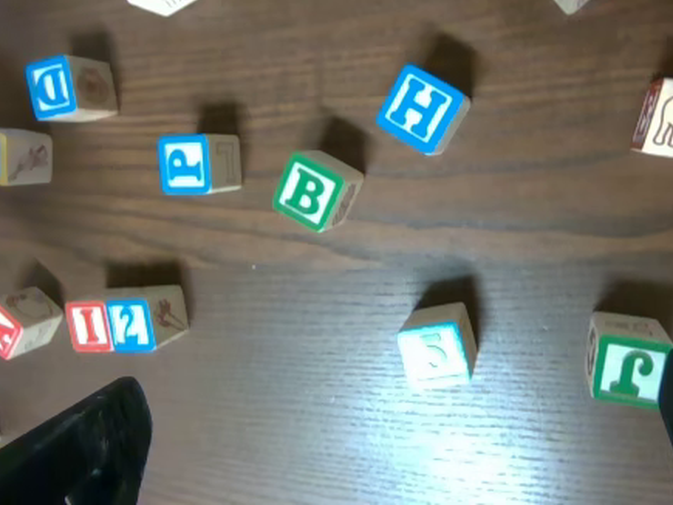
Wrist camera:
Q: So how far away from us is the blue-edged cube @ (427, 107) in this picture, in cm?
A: That's 21.9 centimetres.
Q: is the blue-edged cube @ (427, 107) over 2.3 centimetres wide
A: Yes
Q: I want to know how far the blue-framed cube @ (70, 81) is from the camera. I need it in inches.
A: It's about 10.5 inches away.
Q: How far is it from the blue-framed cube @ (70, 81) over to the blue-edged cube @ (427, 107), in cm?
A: It's about 19.6 centimetres.
